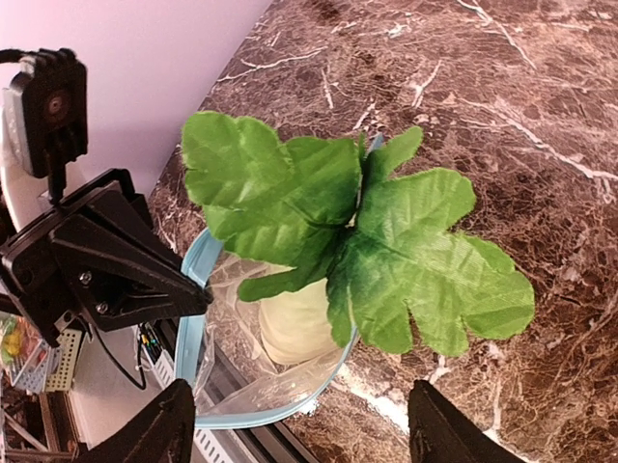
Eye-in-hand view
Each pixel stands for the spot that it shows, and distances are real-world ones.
Measured point to point, pixel (105, 315) and pixel (463, 44) are 0.404 m apart.
The range from the camera to pixel (321, 181) is 0.103 m.
In terms of distance to the camera, between pixel (105, 315) and pixel (294, 102) the larger belongs to pixel (294, 102).
Between pixel (113, 186) and pixel (331, 172), the one that comes first in depth is pixel (331, 172).
